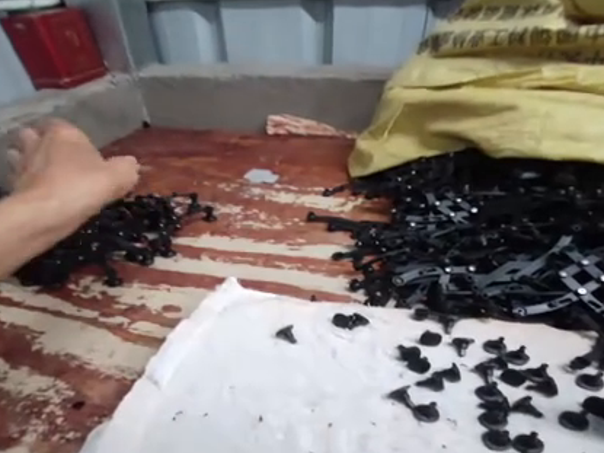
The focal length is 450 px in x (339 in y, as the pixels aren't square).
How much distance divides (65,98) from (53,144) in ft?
1.880

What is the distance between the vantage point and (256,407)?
271mm

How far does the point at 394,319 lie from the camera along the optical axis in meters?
0.352

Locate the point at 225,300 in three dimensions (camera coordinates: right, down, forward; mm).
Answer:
(-66, 86, 375)

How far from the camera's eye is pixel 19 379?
12.53 inches

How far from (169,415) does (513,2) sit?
0.648m

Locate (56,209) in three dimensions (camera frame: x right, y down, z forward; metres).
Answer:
(-0.135, -0.011, 0.249)

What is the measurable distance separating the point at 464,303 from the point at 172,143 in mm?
682

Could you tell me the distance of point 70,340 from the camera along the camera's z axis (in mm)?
361

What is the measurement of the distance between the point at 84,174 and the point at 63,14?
0.734 m

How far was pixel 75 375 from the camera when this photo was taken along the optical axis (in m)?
0.321

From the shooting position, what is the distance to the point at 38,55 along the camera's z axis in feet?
2.599

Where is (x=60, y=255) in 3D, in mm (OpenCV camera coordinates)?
(-243, 41, 443)

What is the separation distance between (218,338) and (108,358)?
0.317ft

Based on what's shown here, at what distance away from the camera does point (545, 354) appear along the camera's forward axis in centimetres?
30.9

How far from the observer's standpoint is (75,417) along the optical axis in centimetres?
28.2

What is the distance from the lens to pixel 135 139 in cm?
89.5
